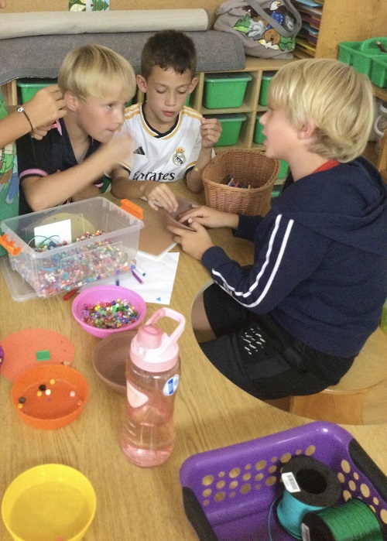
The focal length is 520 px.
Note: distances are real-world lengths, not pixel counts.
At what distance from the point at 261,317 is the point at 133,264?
372 millimetres

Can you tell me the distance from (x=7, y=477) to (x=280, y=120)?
935 millimetres

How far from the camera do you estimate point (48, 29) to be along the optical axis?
250 cm

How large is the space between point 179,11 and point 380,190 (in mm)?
2023

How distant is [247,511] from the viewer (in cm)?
84

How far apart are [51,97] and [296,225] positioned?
2.09 ft

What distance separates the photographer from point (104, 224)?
1.38m

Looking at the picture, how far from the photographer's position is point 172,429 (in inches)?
32.6

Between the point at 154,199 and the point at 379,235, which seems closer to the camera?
the point at 379,235

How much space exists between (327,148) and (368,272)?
30cm

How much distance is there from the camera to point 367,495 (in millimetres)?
761

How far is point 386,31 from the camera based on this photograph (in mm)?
3004

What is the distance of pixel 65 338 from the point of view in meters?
1.04

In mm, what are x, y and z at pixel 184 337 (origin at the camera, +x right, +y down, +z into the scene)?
(-19, 140, 1076)

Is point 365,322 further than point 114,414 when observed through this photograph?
Yes

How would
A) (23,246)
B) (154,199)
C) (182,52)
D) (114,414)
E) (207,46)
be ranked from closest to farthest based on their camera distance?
(114,414), (23,246), (154,199), (182,52), (207,46)

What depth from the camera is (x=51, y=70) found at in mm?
2441

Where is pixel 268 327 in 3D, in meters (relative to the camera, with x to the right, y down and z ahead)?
(0.20, 0.15, 1.34)

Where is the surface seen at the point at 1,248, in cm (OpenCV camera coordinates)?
(-46, -5, 123)

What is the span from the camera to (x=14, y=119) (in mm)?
1134

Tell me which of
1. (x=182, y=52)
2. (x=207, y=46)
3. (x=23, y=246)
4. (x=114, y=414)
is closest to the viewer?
(x=114, y=414)

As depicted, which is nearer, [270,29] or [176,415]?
[176,415]

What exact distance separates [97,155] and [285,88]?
1.75 ft
